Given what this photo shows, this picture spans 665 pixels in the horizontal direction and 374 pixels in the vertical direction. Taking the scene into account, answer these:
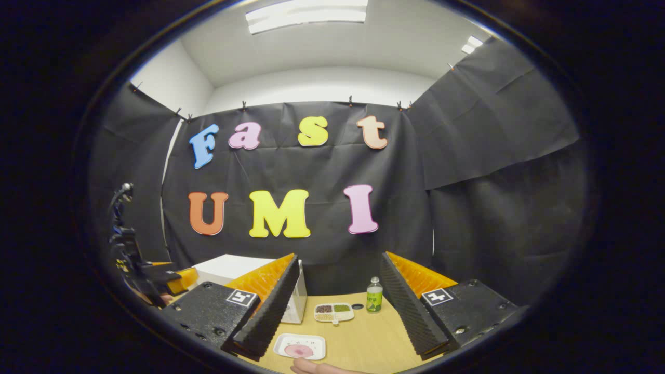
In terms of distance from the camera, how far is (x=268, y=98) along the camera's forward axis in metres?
1.37

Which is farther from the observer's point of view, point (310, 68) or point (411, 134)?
point (310, 68)

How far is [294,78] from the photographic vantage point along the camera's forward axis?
146.1 centimetres

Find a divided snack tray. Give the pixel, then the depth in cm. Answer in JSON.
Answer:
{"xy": [333, 311], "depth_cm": 53.3}

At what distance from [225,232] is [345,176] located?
2.620 feet

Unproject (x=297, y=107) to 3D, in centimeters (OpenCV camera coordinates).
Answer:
(-25.4, -66.7, 103.1)

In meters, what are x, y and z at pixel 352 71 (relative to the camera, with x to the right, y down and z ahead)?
(0.229, -1.650, 1.529)

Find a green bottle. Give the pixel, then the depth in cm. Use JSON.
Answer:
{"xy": [373, 295], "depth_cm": 49.9}

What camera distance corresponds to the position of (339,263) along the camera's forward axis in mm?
806

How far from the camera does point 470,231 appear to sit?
0.57m

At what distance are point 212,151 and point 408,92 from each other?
2.07m

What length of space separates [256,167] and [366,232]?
29.61 inches

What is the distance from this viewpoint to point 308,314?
0.52m

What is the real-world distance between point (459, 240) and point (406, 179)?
20.06 inches

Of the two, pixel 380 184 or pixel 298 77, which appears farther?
pixel 298 77

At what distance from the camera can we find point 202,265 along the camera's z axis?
45.8 cm

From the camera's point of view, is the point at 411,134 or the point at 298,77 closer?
the point at 411,134

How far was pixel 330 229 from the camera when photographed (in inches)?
33.42

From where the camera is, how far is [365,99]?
3.686ft
